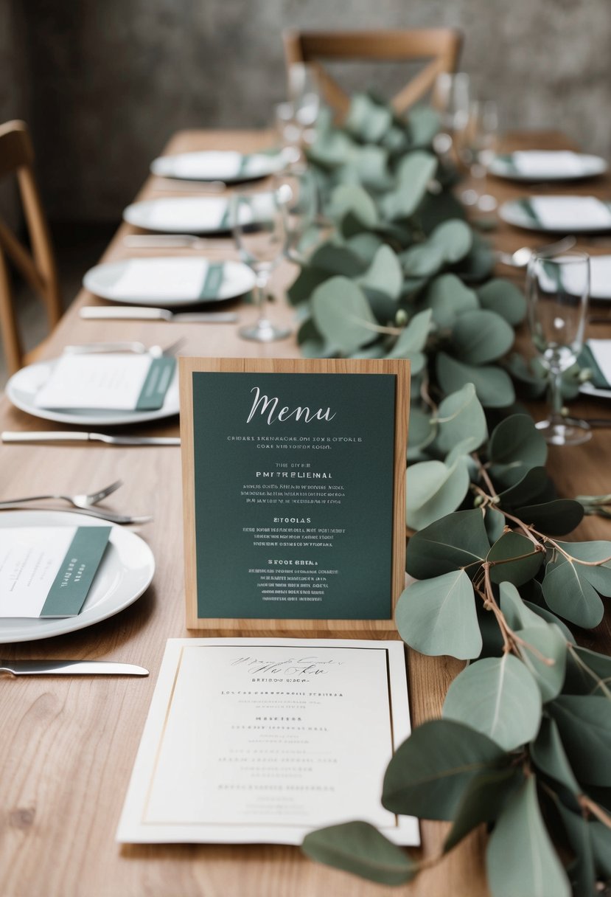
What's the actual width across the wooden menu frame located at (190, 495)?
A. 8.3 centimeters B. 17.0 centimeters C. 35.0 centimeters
B

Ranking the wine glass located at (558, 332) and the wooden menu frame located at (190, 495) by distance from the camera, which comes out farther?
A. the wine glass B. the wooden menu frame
A

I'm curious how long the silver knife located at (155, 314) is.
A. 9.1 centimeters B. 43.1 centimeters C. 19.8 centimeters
C

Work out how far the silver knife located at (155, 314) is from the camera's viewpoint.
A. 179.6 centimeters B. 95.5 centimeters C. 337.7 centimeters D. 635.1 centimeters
A

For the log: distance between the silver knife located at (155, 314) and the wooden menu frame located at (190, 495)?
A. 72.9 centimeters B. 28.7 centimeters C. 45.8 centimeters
A

